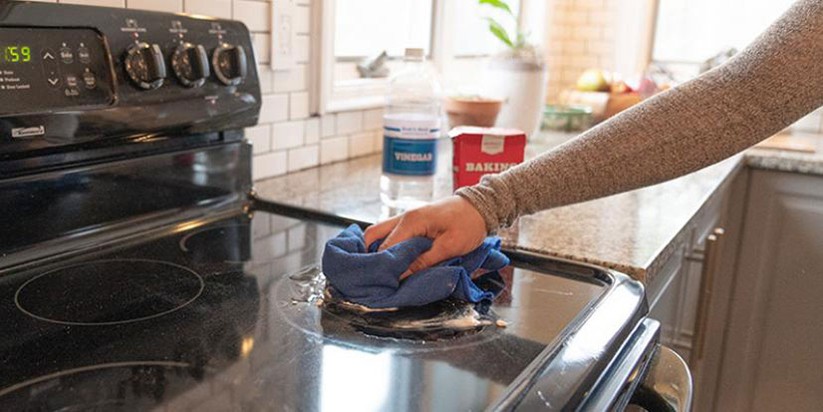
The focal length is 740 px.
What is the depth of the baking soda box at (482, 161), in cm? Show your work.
Edges: (451, 157), (524, 157)
Physical size ≈ 11.1 cm
Size in the image = 524 - 451 = 73 px
Distance = focal length × physical size / size in the image = 740 × 11.1 / 73 = 112.5 cm
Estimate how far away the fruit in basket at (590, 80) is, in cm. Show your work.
Edges: (576, 81), (609, 81)
Physical size ≈ 11.0 cm
Size in the image = 609 - 576 = 33 px
Distance = focal length × physical size / size in the image = 740 × 11.0 / 33 = 246.7 cm
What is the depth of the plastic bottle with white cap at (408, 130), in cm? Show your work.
Edges: (415, 47), (407, 210)
Physical size ≈ 26.7 cm
Size in the image = √((415 - 407)² + (210 - 47)²) = 163 px
Distance = focal length × physical size / size in the image = 740 × 26.7 / 163 = 121.2 cm
